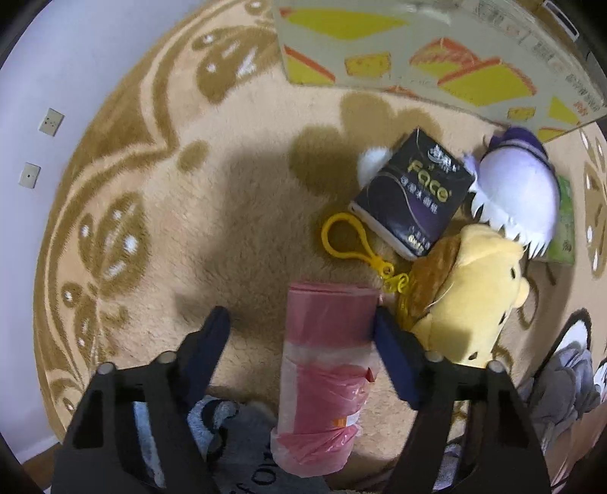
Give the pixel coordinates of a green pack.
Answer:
(565,228)

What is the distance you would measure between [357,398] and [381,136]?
14.8cm

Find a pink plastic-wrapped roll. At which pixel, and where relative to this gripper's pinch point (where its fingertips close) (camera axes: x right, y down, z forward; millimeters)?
(326, 353), offset (12, 13, -33)

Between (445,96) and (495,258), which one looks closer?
(495,258)

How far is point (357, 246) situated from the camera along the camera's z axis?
0.403ft

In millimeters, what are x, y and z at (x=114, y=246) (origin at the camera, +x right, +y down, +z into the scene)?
(-136, -1, 131)

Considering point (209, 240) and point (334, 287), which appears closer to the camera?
point (334, 287)

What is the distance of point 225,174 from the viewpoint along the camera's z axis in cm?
12.6

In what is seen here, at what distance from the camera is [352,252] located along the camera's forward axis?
121 millimetres

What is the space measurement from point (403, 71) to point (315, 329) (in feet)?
0.496

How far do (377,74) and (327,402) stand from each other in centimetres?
18.3

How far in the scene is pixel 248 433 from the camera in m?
0.109

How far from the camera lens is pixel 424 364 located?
0.220 ft

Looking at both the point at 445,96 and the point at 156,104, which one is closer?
the point at 445,96

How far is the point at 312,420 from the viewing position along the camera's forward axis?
9.3 centimetres

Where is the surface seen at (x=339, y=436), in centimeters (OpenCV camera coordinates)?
(2.0, 9.7, 9.1)

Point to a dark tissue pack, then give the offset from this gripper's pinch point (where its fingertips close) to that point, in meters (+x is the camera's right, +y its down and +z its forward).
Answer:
(413, 194), offset (0.056, -0.061, -0.026)

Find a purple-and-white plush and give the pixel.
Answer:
(519, 190)

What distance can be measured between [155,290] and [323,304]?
108 millimetres

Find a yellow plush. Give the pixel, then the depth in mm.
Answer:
(470, 289), 87 mm

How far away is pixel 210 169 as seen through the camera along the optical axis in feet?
0.415

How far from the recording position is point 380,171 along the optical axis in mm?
108
